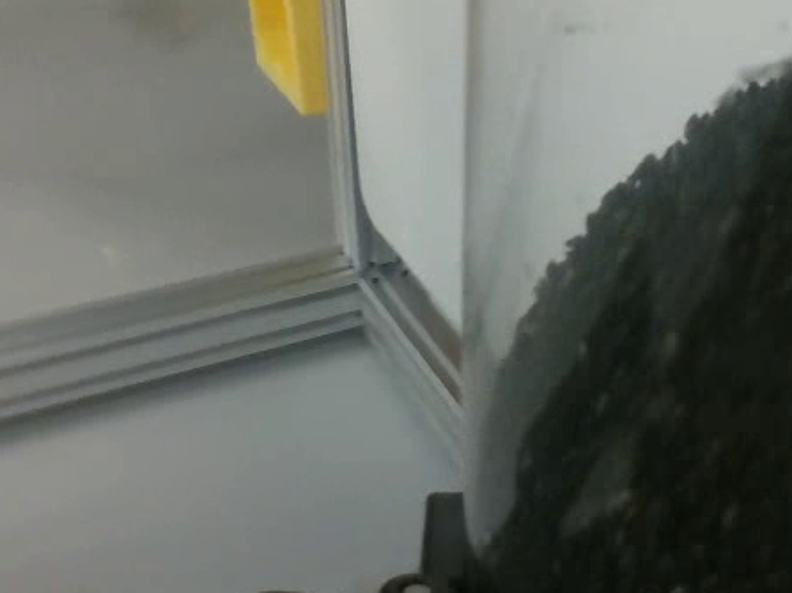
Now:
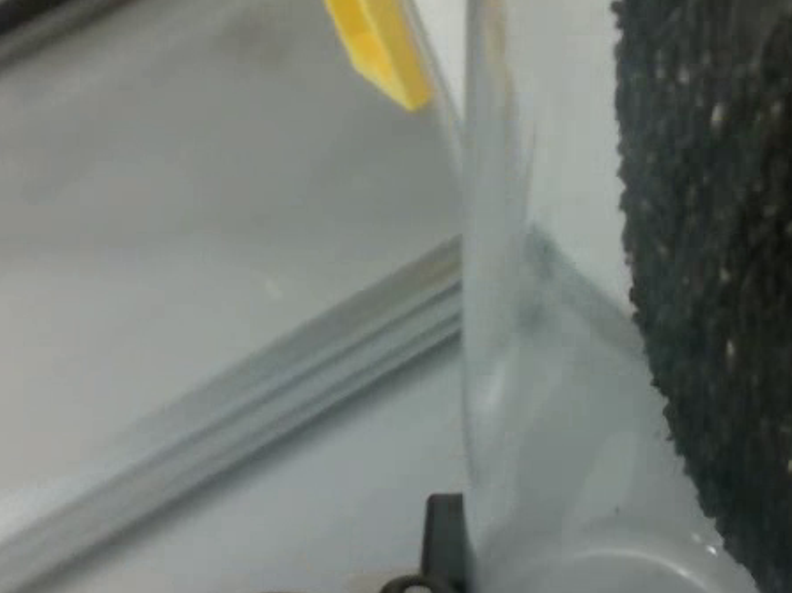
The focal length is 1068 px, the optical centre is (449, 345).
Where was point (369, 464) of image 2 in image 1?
[160, 450]
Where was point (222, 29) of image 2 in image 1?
[125, 1]
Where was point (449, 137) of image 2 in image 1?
[333, 153]
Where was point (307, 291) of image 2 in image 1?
[142, 268]
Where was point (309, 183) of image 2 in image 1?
[174, 168]
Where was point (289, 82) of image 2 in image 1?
[180, 70]
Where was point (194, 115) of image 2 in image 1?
[71, 71]
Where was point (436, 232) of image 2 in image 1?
[291, 250]
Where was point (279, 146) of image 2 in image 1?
[152, 125]
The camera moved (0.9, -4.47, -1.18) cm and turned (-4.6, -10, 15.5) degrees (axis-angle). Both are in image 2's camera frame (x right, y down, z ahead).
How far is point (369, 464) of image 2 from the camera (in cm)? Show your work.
Match in image 1: (160, 450)
Lens distortion: small
Corrected for the turn = (160, 450) rotated by (4.6, 10, -15.5) degrees = (378, 409)
Disparity in y = 409 - 464 = -55 px
Pixels from centre = 409 - 345 = 64 px
Depth = (focal length * move down - pixels from centre * move ahead) / disparity = (1068 * (-4.47) - 64 * (-1.18)) / (-55) = (-4773.96 - (-75.52)) / (-55) = -4698.44 / (-55) = 85.4 cm
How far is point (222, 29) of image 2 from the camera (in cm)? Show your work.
Match in image 1: (125, 1)
Lens distortion: small
Corrected for the turn = (125, 1) rotated by (4.6, 10, -15.5) degrees = (224, -4)
Disparity in y = -4 - 29 = -33 px
Pixels from centre = -4 - 345 = -349 px
Depth = (focal length * move down - pixels from centre * move ahead) / disparity = (1068 * (-4.47) - (-349) * (-1.18)) / (-33) = (-4773.96 - 411.82) / (-33) = -5185.78 / (-33) = 157.1 cm
